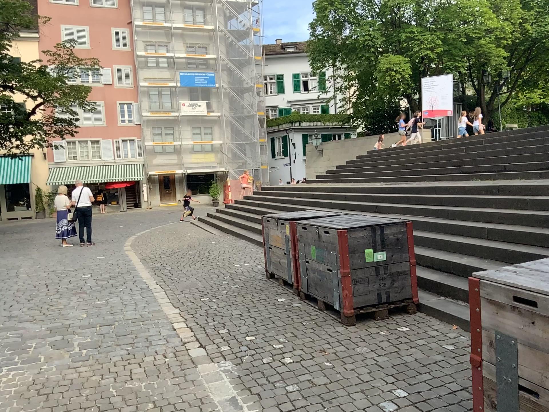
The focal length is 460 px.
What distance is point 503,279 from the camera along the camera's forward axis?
2102 mm

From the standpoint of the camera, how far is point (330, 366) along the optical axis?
11.3 feet

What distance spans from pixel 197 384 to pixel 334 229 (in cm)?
194

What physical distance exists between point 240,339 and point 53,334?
6.30 feet

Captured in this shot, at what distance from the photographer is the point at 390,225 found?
14.8ft

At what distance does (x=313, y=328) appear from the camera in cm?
436

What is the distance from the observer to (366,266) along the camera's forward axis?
4.42 metres

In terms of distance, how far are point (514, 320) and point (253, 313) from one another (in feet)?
10.8

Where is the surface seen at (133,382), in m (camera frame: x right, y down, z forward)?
(-1.02, 1.31, 3.41)

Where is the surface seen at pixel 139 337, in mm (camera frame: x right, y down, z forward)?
(-1266, 1267, 4434)

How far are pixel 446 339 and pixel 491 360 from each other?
169 centimetres

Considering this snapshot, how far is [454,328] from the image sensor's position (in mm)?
4031

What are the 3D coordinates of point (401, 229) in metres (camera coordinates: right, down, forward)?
(1.30, 0.23, 4.52)

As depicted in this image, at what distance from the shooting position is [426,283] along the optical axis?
497cm

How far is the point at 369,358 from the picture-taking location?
11.7 feet

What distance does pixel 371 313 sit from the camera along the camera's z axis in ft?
14.8
